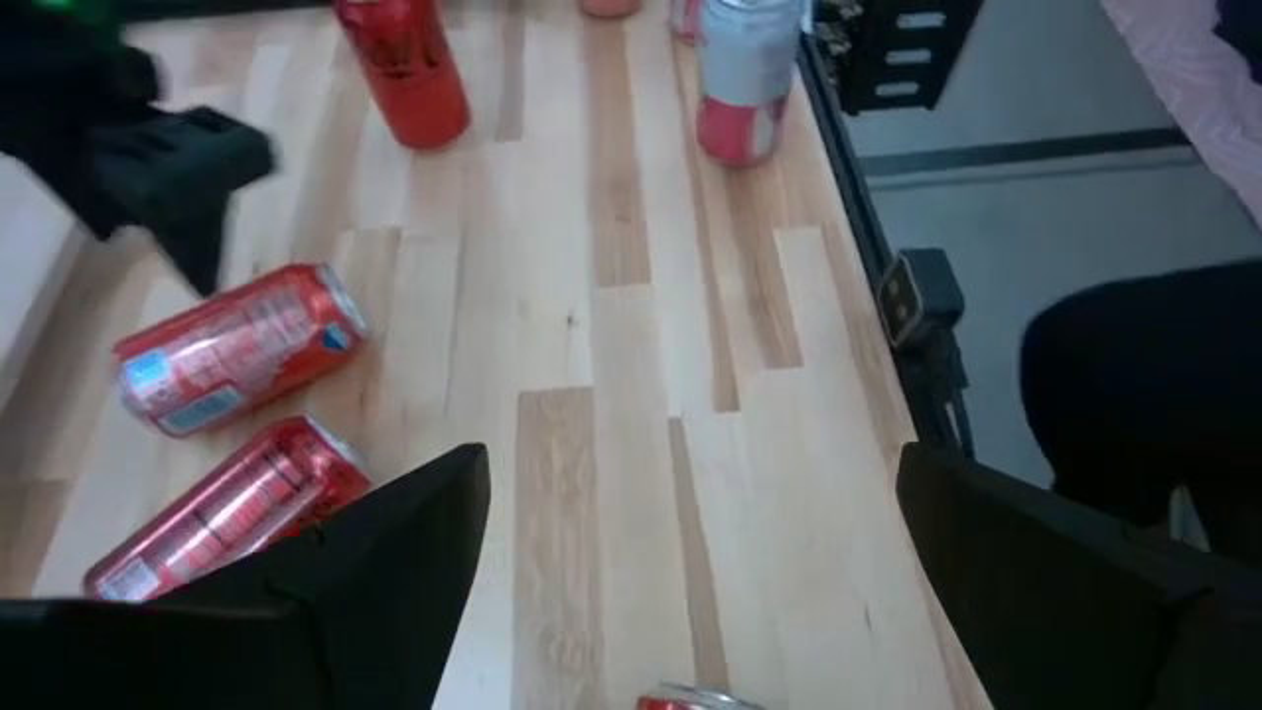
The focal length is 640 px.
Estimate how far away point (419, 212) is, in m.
0.47
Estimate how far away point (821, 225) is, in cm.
44.7
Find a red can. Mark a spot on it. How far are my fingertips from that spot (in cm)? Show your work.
Where the fingertips would meet: at (696, 472), depth ~ 11.0 cm
Red can: at (422, 105), depth ~ 46.6 cm
Forward = object depth - fingertip depth = 46.6 - 11.0 = 35.6 cm
Right of the fingertips ~ -16.7 cm
Down from the fingertips ~ -20.6 cm
Total distance = sqrt(forward**2 + right**2 + down**2) = sqrt(35.6**2 + (-16.7)**2 + (-20.6)**2) = 44.4 cm
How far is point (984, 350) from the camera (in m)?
1.37
